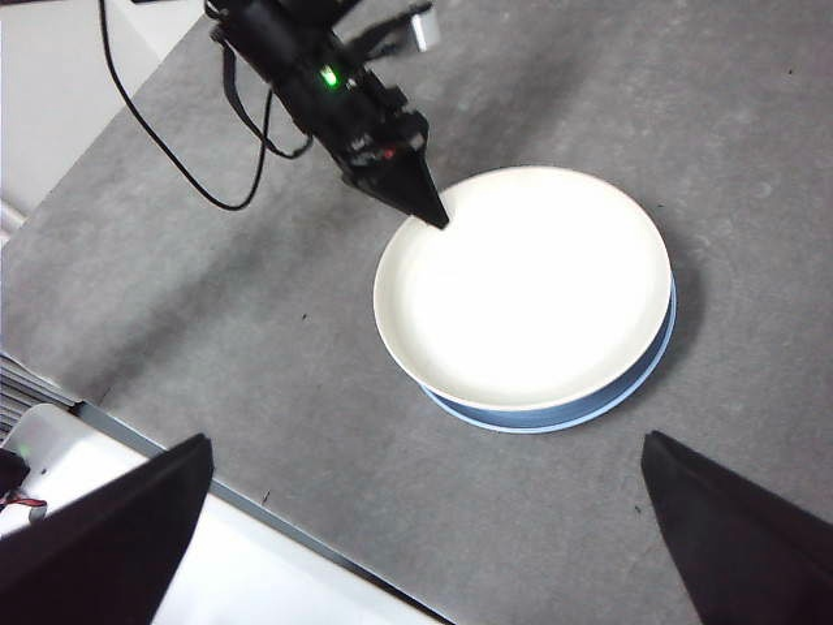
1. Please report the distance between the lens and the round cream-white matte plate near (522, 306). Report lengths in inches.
around 17.0 in
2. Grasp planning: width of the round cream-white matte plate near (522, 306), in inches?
around 8.2 in
